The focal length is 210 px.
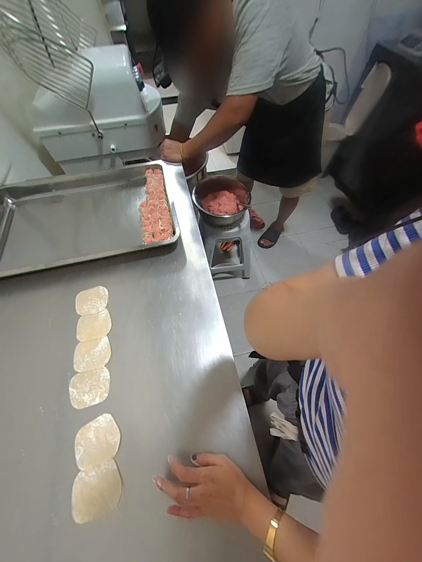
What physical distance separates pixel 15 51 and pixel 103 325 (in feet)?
3.057

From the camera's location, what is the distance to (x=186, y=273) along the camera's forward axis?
0.589 m

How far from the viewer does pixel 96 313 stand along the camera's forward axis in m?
0.536

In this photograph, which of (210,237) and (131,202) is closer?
(131,202)

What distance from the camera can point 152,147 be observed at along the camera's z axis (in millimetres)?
1015

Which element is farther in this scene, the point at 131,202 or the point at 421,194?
the point at 421,194

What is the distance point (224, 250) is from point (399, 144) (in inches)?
44.37

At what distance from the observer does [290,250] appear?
63.71 inches

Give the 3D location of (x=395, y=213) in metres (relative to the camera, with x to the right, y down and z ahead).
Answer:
(1.324, -0.488, 1.490)

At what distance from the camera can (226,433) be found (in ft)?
1.345

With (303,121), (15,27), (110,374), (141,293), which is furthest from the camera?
(303,121)

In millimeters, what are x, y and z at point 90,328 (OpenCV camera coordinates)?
(-300, 120, 516)

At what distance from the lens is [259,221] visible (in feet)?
5.692

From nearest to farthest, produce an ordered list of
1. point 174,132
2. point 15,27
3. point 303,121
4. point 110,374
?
1. point 110,374
2. point 15,27
3. point 303,121
4. point 174,132

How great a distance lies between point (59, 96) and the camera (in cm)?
77.0

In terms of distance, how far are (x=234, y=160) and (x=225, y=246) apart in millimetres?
1135

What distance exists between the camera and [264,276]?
153.9 cm

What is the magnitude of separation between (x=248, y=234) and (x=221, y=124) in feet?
1.787

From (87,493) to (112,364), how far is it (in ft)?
0.712

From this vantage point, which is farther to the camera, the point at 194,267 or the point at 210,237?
the point at 210,237

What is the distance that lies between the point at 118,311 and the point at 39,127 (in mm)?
892

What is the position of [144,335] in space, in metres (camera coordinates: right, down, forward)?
(-0.163, 0.135, 0.509)

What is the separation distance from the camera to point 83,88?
30.08 inches
